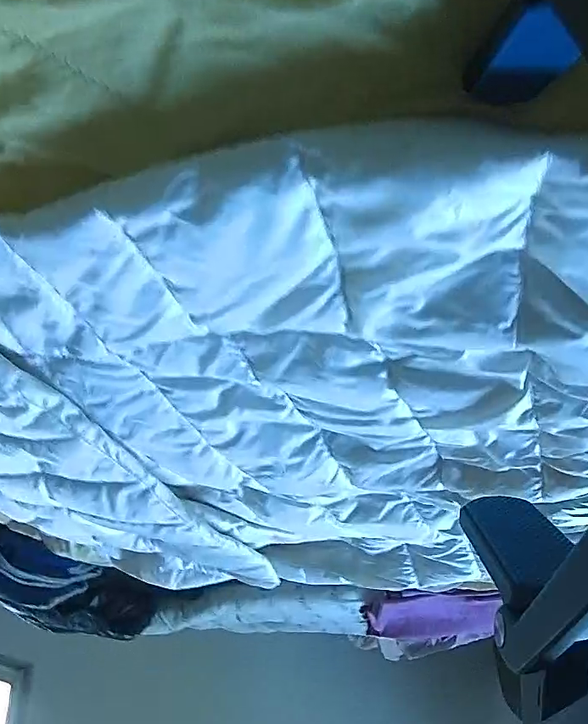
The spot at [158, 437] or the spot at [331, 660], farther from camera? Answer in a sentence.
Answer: The spot at [331, 660] is further away.
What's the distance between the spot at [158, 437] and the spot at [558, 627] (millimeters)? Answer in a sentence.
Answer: It's about 288 millimetres.
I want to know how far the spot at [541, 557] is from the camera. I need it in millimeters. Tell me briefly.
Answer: 102 millimetres from the camera.
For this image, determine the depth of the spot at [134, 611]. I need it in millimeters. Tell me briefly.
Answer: Approximately 1190 millimetres.
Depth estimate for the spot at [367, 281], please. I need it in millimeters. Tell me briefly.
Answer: Estimated at 180 millimetres.
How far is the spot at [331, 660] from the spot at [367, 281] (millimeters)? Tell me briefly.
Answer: Looks like 2316 millimetres.
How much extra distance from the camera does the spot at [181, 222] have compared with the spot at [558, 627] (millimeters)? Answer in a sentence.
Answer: Depth difference is 99 millimetres.
